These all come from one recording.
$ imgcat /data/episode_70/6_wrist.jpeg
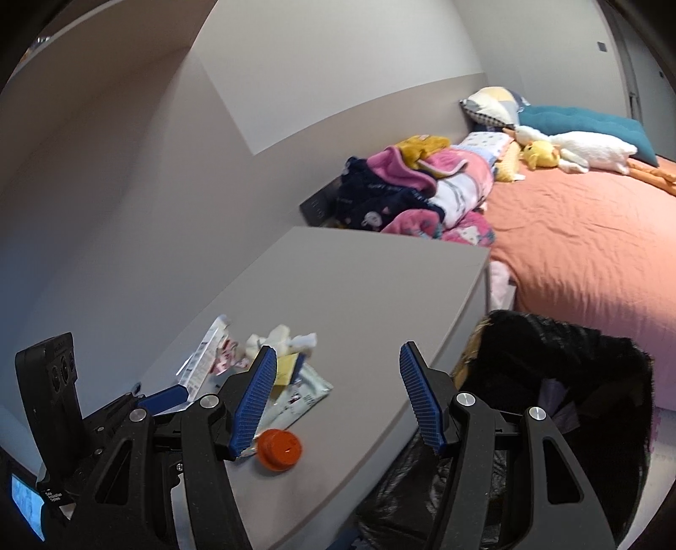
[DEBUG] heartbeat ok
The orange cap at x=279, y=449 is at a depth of 20.2 centimeters.
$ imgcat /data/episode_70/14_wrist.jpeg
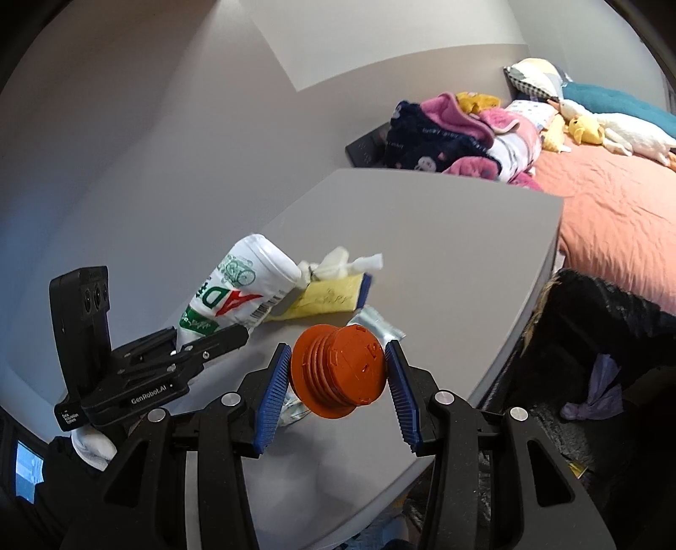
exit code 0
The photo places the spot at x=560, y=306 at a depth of 28.2 centimeters.
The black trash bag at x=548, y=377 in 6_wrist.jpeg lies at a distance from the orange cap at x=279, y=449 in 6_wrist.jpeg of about 42.8 centimeters.
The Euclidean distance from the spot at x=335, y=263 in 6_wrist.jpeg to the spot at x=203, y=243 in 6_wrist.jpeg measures 30.7 centimeters.
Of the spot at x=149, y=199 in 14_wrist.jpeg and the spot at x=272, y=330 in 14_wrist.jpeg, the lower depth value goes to the spot at x=272, y=330 in 14_wrist.jpeg.
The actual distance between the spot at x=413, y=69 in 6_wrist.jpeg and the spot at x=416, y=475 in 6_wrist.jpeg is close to 141.5 centimeters.
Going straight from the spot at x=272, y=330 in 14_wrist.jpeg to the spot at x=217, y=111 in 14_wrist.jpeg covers 42.4 centimeters.
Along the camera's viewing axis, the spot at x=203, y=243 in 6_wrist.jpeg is 52.0 centimeters out.
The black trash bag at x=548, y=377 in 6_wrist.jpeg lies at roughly 31.5 centimeters from the camera.
